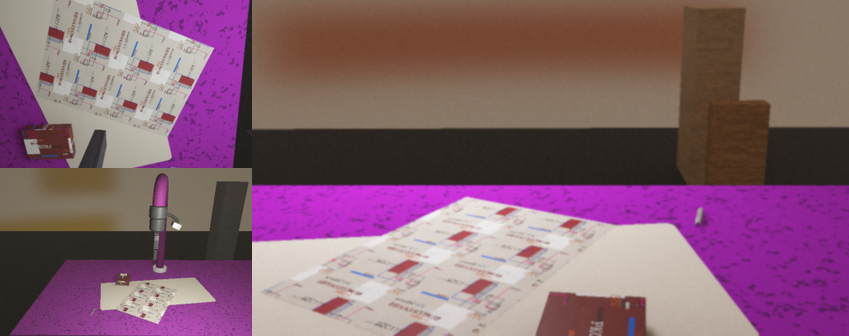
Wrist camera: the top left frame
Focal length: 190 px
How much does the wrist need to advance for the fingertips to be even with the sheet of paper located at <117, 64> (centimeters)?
For the fingertips to be even with the sheet of paper located at <117, 64>, the arm must advance 24.9 centimeters.

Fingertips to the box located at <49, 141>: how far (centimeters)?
The box located at <49, 141> is located 34.1 centimeters from the end effector's fingertips.

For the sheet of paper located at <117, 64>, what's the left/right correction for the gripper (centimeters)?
The TCP must translate sideways to align with the sheet of paper located at <117, 64>, by 5.6 centimeters to the left.

